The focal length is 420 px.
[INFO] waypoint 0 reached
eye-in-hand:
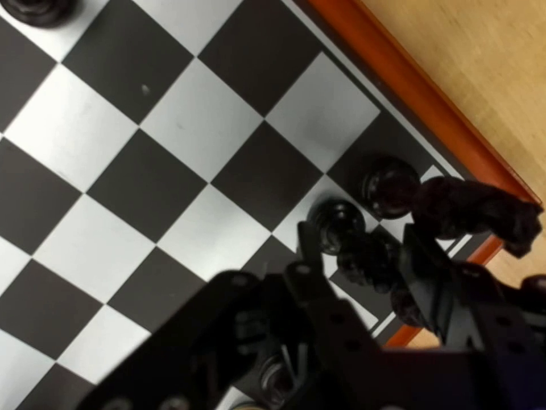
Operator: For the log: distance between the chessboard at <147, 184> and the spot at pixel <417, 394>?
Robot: 0.150 metres or so.
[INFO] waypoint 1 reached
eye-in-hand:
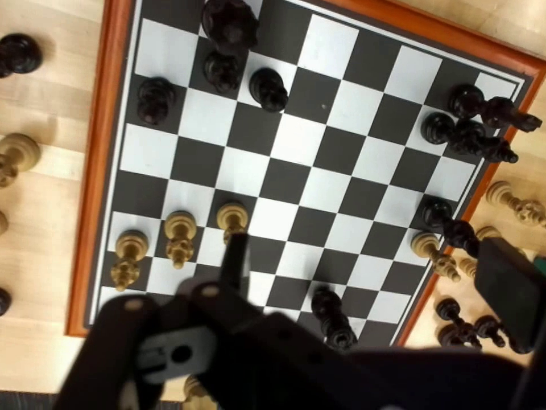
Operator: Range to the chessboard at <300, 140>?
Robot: About 0.359 metres from the camera.
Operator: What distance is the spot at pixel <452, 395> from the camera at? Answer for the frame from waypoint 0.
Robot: I'd say 0.081 metres.
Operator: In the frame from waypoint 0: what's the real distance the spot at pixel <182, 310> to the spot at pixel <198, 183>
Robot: That's roughly 0.096 metres.
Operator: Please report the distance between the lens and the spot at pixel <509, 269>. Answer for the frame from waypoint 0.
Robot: It's 0.252 metres away.
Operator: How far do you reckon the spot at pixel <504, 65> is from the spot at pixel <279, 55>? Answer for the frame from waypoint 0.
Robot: It comes to 0.124 metres.
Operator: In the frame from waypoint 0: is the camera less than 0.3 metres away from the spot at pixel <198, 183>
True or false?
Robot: True
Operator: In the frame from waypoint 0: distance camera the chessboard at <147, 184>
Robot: Maybe 0.192 metres.
